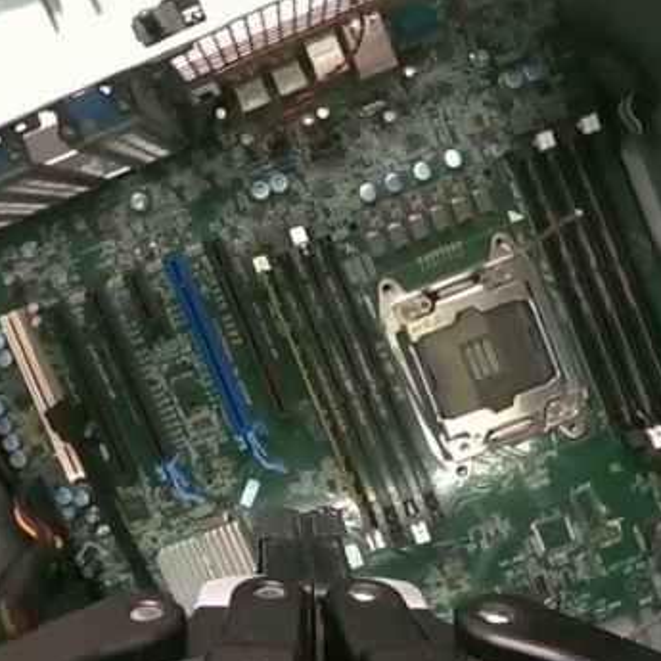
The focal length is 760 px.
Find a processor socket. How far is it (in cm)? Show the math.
Pixel: (476, 340)
Edges: (452, 276), (514, 441)
Span in pixels = √((514 - 452)² + (441 - 276)²) = 176 px
True span ≈ 8.3 cm
Distance from the camera = focal length × true span / span in pixels = 760 × 8.3 / 176 = 35.8 cm
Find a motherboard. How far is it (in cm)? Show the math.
Pixel: (382, 309)
Edges: (29, 478), (654, 257)
Span in pixels = √((654 - 29)² + (478 - 257)²) = 663 px
True span ≈ 31.5 cm
Distance from the camera = focal length × true span / span in pixels = 760 × 31.5 / 663 = 36.1 cm
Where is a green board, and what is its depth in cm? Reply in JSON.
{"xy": [548, 516], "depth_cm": 35.8}
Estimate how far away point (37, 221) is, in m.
0.363
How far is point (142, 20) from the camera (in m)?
0.199
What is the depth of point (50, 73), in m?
0.207
